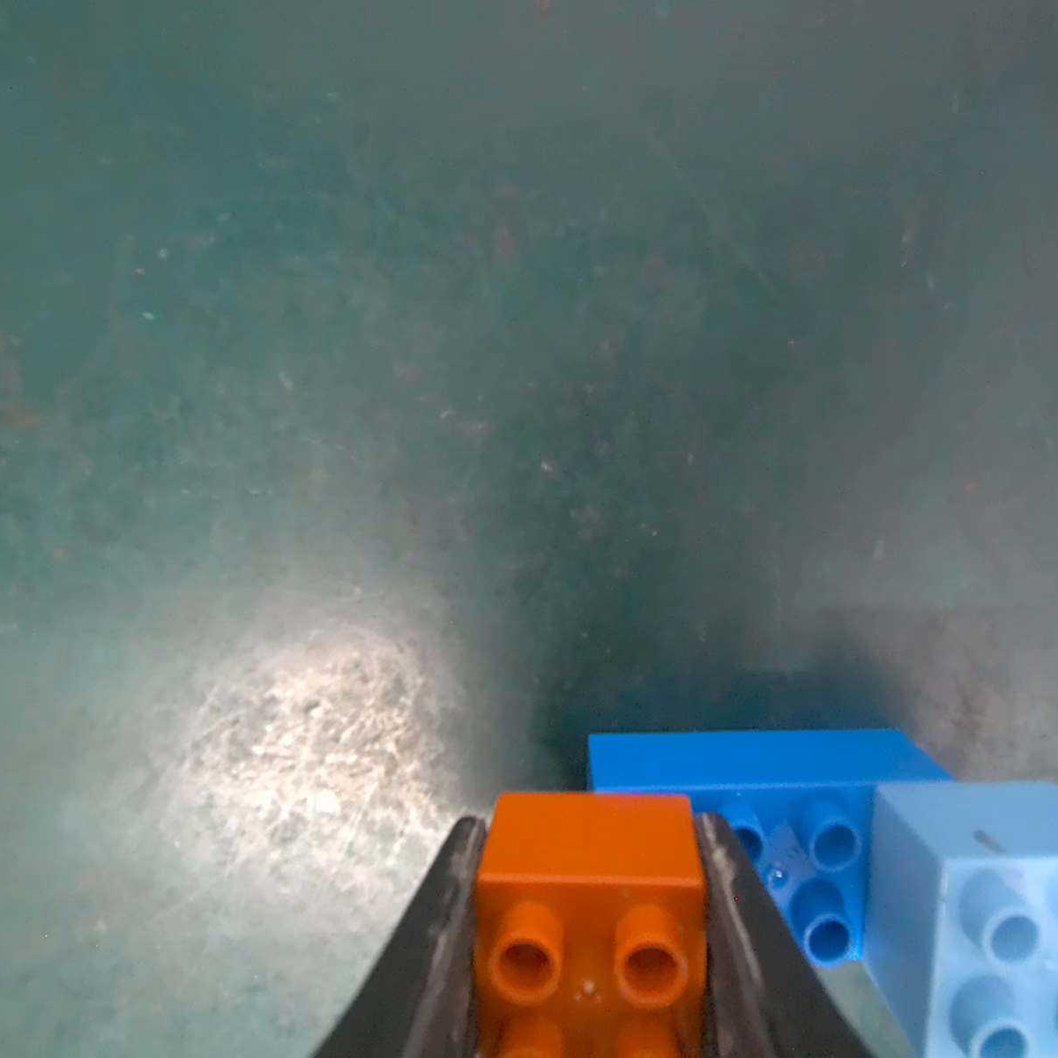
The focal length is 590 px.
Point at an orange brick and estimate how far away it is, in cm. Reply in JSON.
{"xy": [588, 890], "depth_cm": 7.2}
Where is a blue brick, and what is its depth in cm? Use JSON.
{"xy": [1011, 920], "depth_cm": 8.4}
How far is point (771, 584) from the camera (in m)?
0.118
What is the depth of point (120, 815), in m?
0.117
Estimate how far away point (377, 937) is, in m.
0.123
